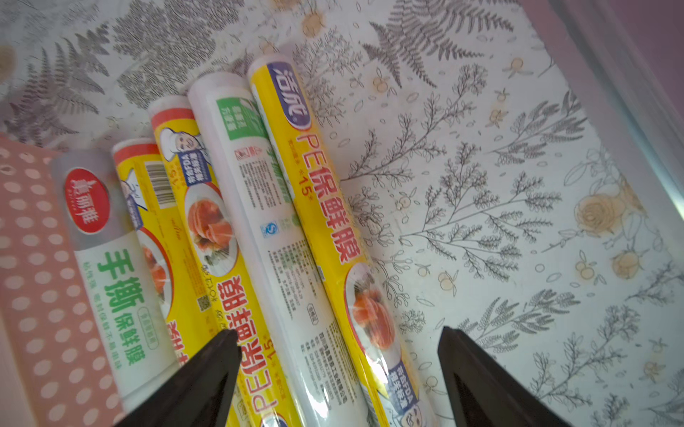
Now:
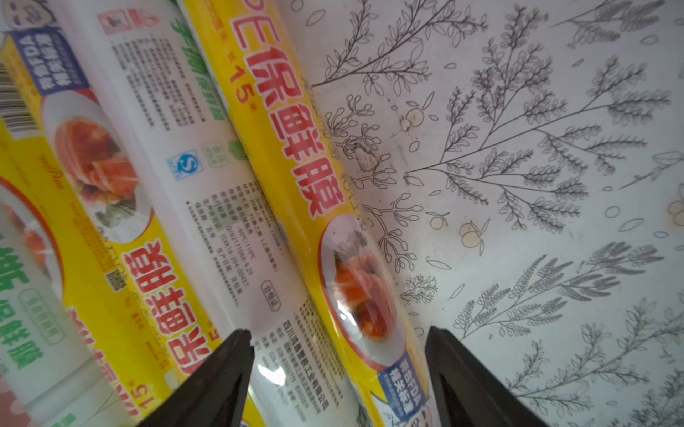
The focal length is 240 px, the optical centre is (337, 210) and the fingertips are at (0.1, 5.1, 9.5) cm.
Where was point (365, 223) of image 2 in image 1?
[373, 269]
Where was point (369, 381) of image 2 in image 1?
[376, 381]
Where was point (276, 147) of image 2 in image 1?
[322, 220]
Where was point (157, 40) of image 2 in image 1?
[261, 161]
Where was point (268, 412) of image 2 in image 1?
[304, 402]
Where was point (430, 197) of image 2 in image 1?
[417, 253]
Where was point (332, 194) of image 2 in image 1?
[353, 249]
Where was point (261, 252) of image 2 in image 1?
[307, 285]
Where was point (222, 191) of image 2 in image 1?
[288, 245]
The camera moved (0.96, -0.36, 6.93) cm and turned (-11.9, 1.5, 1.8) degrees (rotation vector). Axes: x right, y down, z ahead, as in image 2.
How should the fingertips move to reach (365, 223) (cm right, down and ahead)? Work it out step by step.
Match in image 1: (373, 269)
Lens distortion: small
With the camera's turn undone = (373, 269) rotated by (11.9, -1.5, -1.8) degrees = (367, 217)
Parallax in y = 217 - 223 = -6 px, too small to triangulate
Depth ≈ 11.7 cm
Right of the camera = (x - centre x) * depth / focal length = (365 - 337) * 11.7 / 240 = 1.4 cm
Down from the camera = (y - centre y) * depth / focal length = (223 - 210) * 11.7 / 240 = 0.6 cm
Offset = (right, down, depth) - fingertips = (1.4, 0.6, 11.7) - (0.1, 5.1, 9.5) = (1.3, -4.5, 2.2) cm
Between the fingers? no
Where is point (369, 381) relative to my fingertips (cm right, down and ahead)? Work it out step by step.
Match in image 1: (376, 381)
Lens distortion: small
With the camera's turn undone = (376, 381) rotated by (11.9, -1.5, -1.8) degrees = (370, 313)
Parallax in y = 313 - 381 = -68 px
Pixels from centre = 313 - 210 = 103 px
Depth = (focal length * move down - pixels from centre * move ahead) / parallax = (240 * (-0.36) - 103 * 6.93) / (-68) = (-86.4 - 713.79) / (-68) = -800.19 / (-68) = 11.8 cm
Right of the camera ≈ 1.6 cm
Down from the camera ≈ 7.9 cm
Offset = (right, down, depth) - fingertips = (1.6, 7.9, 11.8) - (0.1, 5.1, 9.5) = (1.5, 2.8, 2.3) cm
Between the fingers? no
